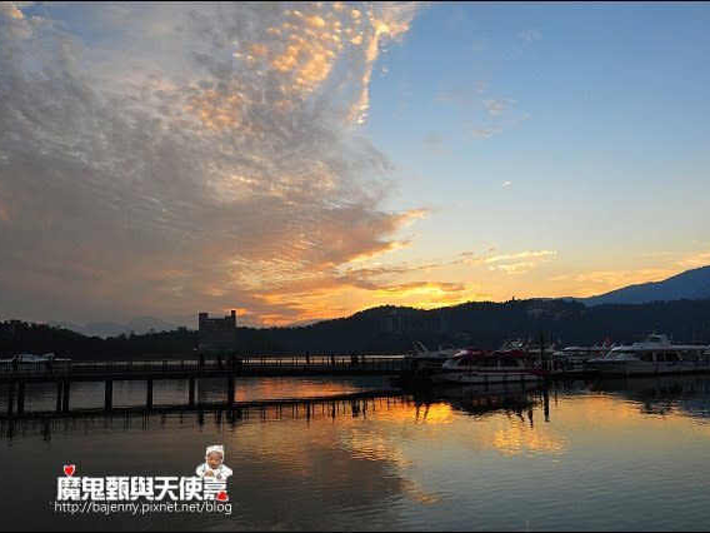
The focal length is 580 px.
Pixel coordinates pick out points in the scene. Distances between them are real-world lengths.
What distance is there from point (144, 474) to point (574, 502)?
21031 millimetres

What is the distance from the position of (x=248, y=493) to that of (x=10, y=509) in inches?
383

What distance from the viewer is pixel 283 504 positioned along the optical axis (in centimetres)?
2473

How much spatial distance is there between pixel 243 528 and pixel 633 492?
1739cm

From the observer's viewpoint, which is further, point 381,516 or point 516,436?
point 516,436

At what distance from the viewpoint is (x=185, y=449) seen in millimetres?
36922

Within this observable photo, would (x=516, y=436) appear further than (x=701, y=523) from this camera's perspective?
Yes

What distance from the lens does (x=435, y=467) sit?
104ft

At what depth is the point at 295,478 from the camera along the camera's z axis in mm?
29156

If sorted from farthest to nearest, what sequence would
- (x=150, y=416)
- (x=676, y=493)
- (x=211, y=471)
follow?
1. (x=150, y=416)
2. (x=211, y=471)
3. (x=676, y=493)

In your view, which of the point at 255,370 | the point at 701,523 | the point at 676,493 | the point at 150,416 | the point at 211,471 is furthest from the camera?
the point at 255,370

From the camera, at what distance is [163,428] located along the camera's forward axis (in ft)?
149

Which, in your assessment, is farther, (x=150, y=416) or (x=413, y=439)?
(x=150, y=416)

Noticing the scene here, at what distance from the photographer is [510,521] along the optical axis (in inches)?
886

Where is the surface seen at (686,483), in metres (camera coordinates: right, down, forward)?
(15.98, 10.46, 27.61)

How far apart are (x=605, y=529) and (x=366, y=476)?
11.9 metres

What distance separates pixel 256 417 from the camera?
5149cm

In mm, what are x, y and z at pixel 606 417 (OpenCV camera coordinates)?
(21571, 12941, 49326)

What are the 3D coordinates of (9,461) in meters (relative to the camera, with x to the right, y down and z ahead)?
(-19.78, 11.17, 34.04)

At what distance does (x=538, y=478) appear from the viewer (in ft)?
94.9

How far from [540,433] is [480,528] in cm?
2220

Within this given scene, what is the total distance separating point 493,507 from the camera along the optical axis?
24.4 meters

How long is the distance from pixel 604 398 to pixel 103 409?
5121 cm
